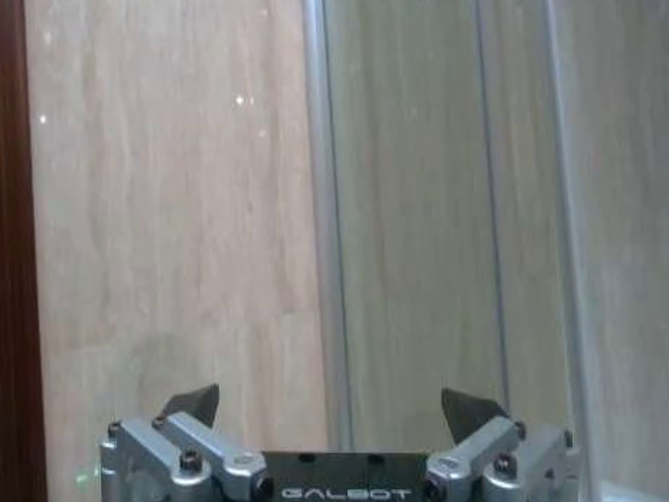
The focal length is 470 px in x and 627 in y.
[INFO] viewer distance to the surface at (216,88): 84.1cm
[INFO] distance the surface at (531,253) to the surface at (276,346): 46.7cm
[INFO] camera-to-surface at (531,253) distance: 62.9cm
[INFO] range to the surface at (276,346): 88.5cm
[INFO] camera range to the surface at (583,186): 133.8cm
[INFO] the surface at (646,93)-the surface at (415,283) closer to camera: The surface at (415,283)
